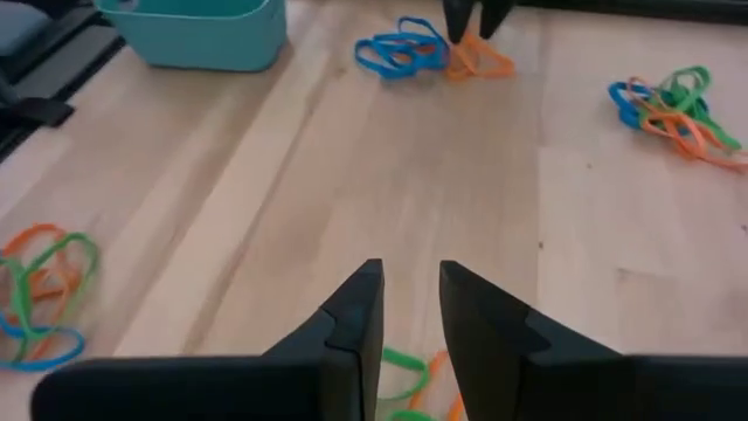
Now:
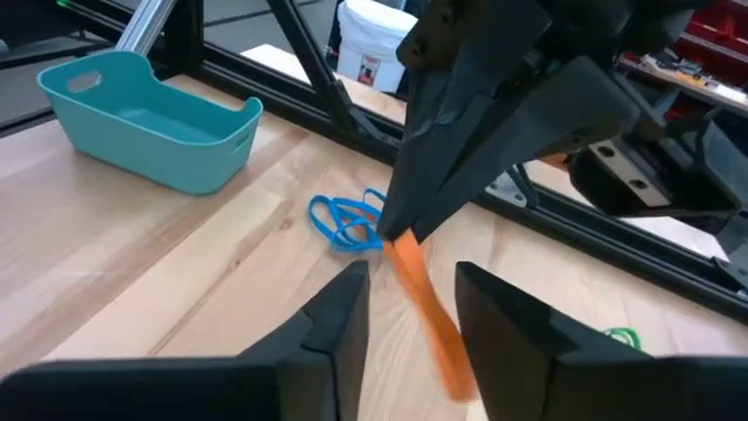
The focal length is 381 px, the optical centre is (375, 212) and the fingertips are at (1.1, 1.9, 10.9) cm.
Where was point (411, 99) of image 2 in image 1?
out of view
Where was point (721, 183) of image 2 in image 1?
out of view
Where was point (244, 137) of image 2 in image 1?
[278, 3]
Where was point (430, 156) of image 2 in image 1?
out of view
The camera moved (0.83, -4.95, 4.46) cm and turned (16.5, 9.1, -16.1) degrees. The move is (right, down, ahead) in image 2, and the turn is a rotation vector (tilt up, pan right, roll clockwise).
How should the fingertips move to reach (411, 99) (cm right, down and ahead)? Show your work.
Match in image 1: out of view, so can't triangulate
Estimated depth ≈ 14.1 cm
Right of the camera = (x - centre x) · depth / focal length = (411 - 375) · 14.1 / 381 = 1.3 cm
Down from the camera = (y - centre y) · depth / focal length = (99 - 212) · 14.1 / 381 = -4.2 cm
From the fingertips = (right, down, depth) - fingertips = (1.3, -4.2, 14.1) - (1.1, 1.9, 10.9) = (0.2, -6.1, 3.2) cm
Would the fingertips close on that exact spot? no
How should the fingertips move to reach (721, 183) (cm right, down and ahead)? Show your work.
Match in image 1: out of view, so can't triangulate
Estimated depth ≈ 12.4 cm
Right of the camera ≈ 11.4 cm
Down from the camera ≈ -1.0 cm
From the fingertips = (right, down, depth) - fingertips = (11.4, -1.0, 12.4) - (1.1, 1.9, 10.9) = (10.3, -2.9, 1.5) cm
Would the fingertips close on that exact spot? no
